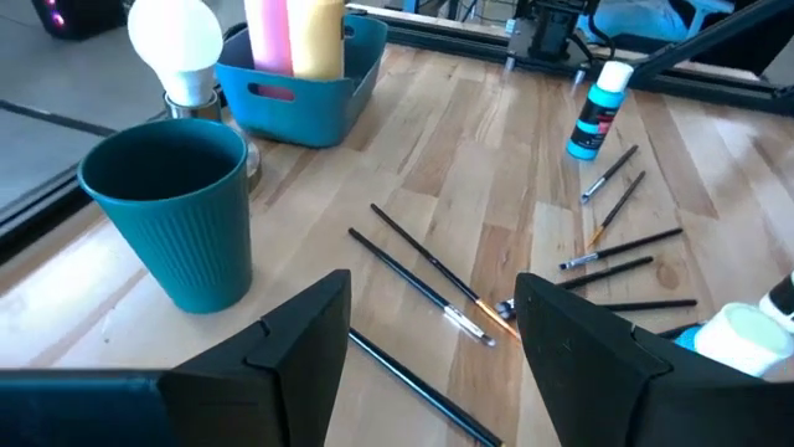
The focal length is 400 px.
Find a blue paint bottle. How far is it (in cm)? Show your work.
Location: (608, 92)
Opposite edges: (577, 156), (622, 62)
Span in the image = √((622 − 577)² + (156 − 62)²) = 104 px
Physical span ≈ 10.1 cm
Distance from the camera = focal length × physical span / span in the image = 400 × 10.1 / 104 = 38.8 cm
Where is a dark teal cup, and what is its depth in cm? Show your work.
Location: (161, 174)
Opposite edges: (134, 127), (251, 275)
Span in the image = √((251 − 134)² + (275 − 127)²) = 189 px
Physical span ≈ 11.2 cm
Distance from the camera = focal length × physical span / span in the image = 400 × 11.2 / 189 = 23.7 cm
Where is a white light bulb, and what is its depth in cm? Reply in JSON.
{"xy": [175, 31], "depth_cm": 26.6}
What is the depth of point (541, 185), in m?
0.403
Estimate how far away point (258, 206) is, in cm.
34.6
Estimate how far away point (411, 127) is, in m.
0.468
